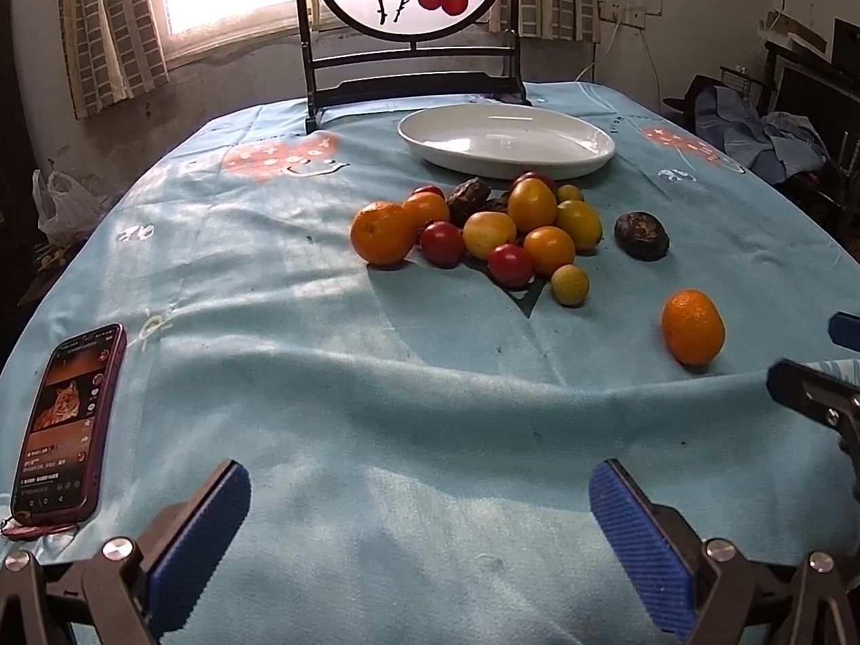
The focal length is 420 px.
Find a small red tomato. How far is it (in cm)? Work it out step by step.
Position in the image: (442, 241)
Edge pixels: (441, 221), (441, 266)
Size in the image = 266 - 221 = 45 px
Physical size ≈ 3.2 cm
Depth = focal length * physical size / size in the image = 420 * 3.2 / 45 = 29.9 cm
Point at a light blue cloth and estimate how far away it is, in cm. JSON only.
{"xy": [419, 599], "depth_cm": 12.6}
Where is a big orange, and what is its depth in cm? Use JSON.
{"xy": [691, 324], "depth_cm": 19.9}
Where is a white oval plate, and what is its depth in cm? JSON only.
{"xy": [487, 140], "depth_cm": 50.9}
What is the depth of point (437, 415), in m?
0.18
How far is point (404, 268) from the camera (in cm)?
29.1
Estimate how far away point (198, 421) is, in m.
0.19
